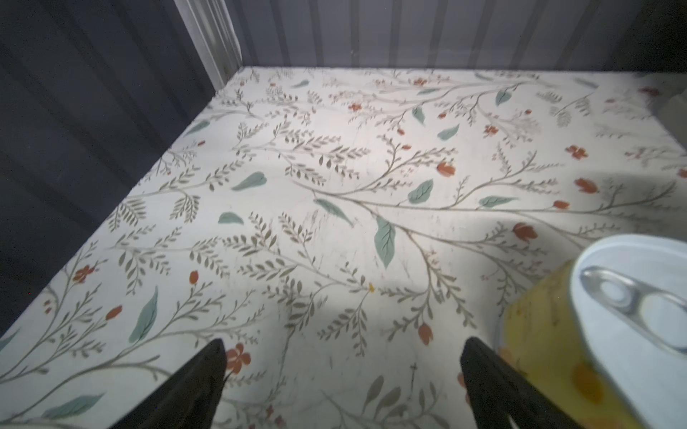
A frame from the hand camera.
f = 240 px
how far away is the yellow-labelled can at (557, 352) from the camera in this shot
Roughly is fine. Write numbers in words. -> nine centimetres
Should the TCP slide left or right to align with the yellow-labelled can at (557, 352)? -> right
